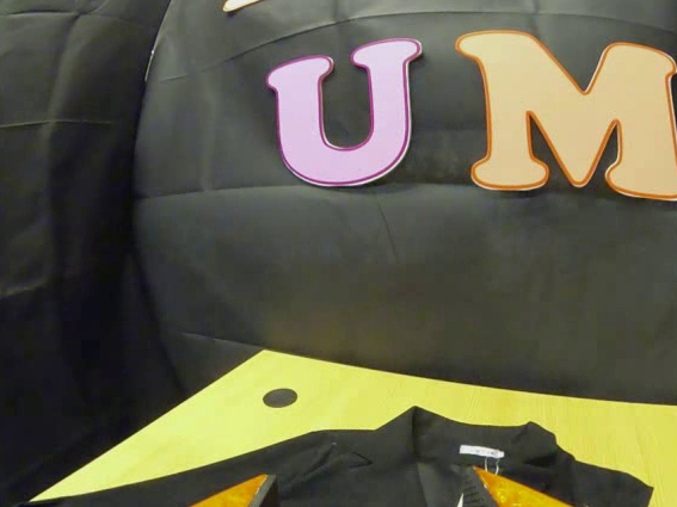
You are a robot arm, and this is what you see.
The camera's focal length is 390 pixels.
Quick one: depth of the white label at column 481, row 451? roughly 37.9 centimeters
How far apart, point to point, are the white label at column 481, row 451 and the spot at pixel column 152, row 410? roughly 98.0 centimeters
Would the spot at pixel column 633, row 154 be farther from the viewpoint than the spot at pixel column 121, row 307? no
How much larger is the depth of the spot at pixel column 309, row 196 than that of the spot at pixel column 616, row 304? roughly 24.4 centimeters
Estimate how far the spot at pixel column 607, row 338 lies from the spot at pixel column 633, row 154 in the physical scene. roughly 33.7 centimeters
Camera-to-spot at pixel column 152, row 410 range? roughly 98.4 centimeters
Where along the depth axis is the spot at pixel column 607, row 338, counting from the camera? roughly 51.0 centimeters
